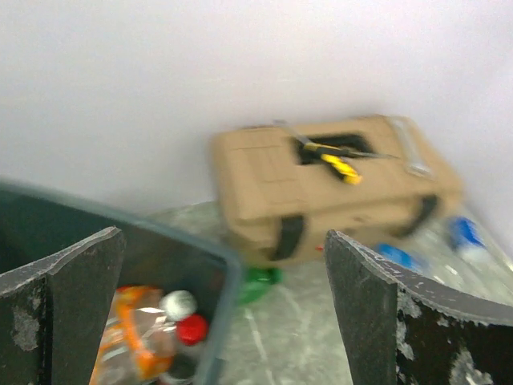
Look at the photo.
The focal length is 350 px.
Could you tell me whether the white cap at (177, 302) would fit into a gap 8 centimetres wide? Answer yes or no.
Yes
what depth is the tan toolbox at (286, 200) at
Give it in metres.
0.561 metres
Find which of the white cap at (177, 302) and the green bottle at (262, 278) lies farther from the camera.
The green bottle
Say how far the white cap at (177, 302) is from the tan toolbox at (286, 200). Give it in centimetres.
23.8 centimetres
